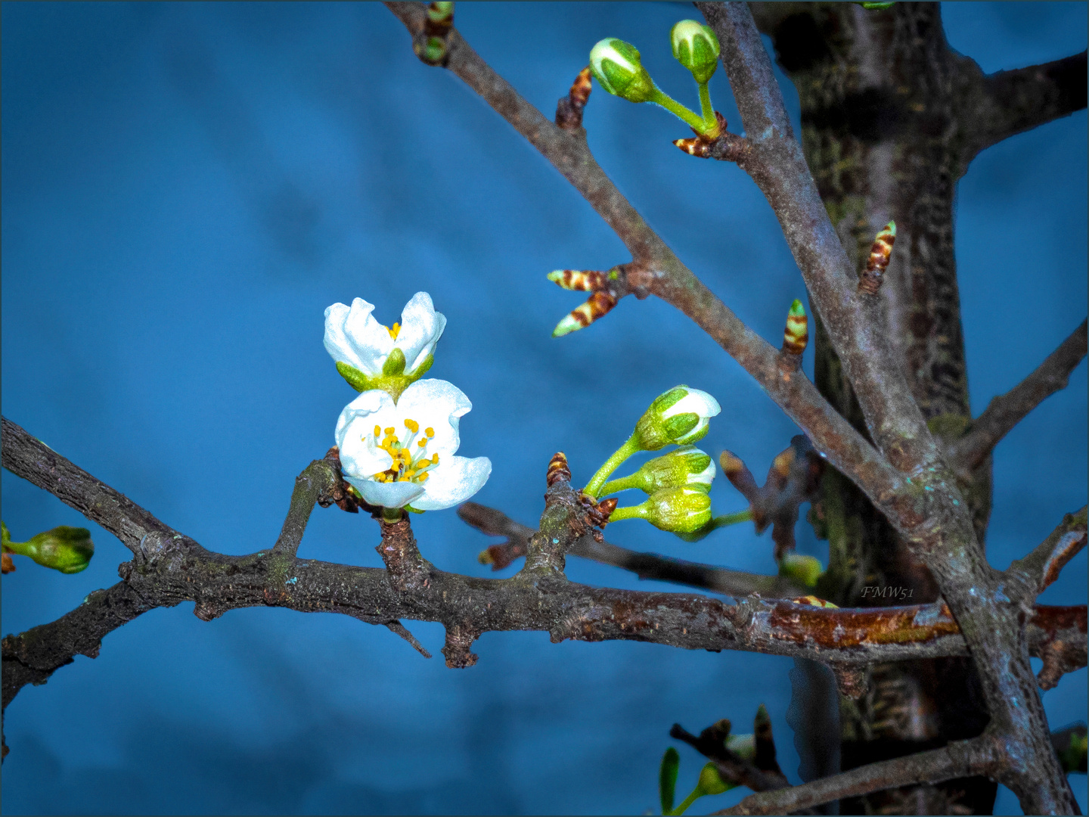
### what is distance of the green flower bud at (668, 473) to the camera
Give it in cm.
14.9 centimeters.

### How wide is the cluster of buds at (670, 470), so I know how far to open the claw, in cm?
1.5 centimeters.

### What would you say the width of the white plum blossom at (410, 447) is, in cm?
2.1 centimeters.

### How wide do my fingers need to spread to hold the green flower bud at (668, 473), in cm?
0.5 centimeters.

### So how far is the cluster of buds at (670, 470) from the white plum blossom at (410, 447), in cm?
4.0 centimeters.

